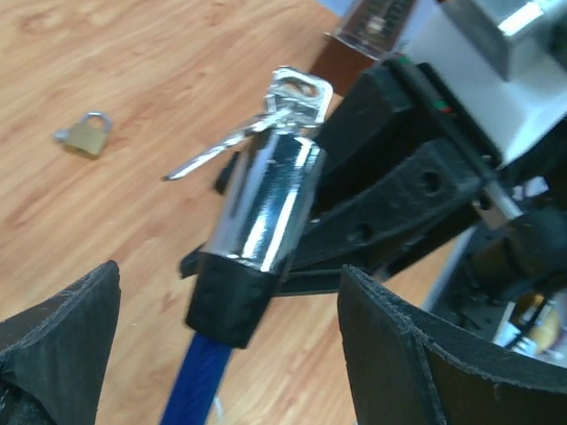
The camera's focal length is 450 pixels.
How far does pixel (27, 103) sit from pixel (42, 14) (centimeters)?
Just about 14.2 cm.

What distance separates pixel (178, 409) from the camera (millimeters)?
Maybe 116 mm.

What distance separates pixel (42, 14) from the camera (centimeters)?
Depth: 52.1 cm.

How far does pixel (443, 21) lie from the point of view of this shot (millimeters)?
Roughly 170 mm.

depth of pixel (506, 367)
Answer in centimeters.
The depth is 7.6 cm.

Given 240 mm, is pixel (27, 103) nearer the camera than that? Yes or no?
no

